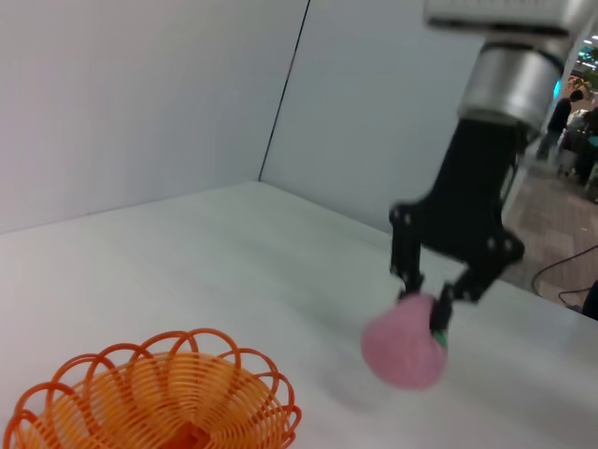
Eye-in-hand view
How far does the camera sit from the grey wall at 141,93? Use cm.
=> About 60.6 cm.
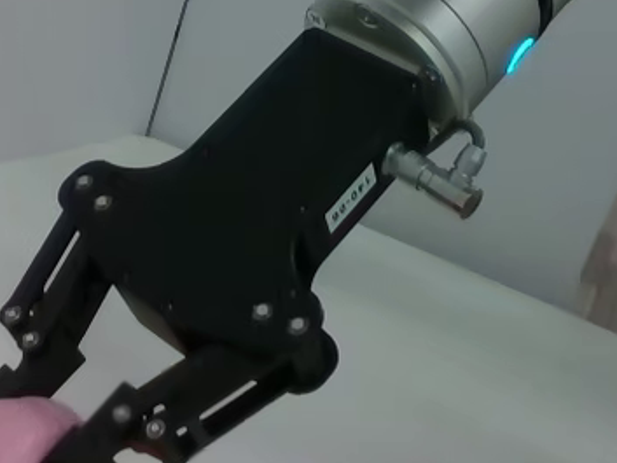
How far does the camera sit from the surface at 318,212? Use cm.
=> About 25.3 cm.
